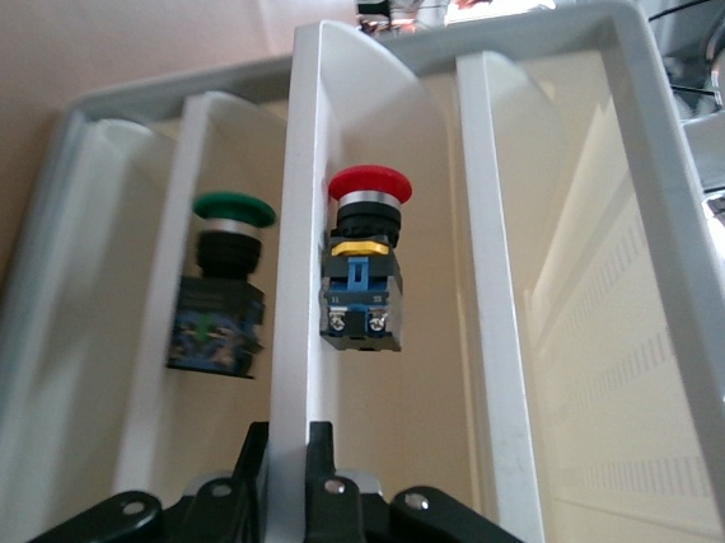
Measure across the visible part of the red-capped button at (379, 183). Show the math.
True size ≈ 3.1 cm
Edge pixels: (331, 180), (410, 185)
Size in the image = sqrt((410 - 331)^2 + (185 - 180)^2) = 79 px
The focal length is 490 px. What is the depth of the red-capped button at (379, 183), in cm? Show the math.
Depth = focal length * true size / size in the image = 490 * 3.1 / 79 = 19.2 cm
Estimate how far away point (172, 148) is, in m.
0.277
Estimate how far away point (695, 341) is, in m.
0.155
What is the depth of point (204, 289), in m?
0.205
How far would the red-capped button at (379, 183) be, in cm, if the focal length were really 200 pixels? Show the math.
Depth = focal length * true size / size in the image = 200 * 3.1 / 79 = 7.8 cm
